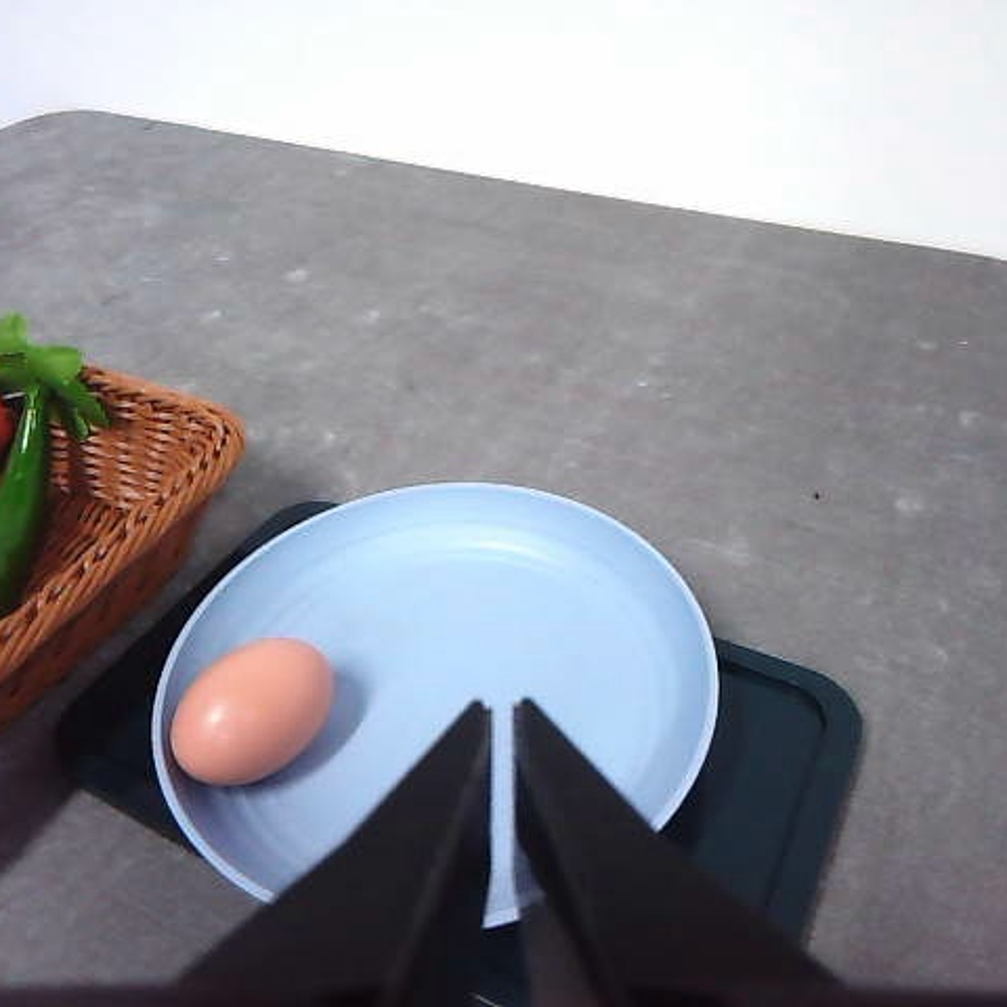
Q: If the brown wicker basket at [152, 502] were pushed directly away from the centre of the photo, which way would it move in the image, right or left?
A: left
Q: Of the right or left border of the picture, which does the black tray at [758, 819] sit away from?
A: left
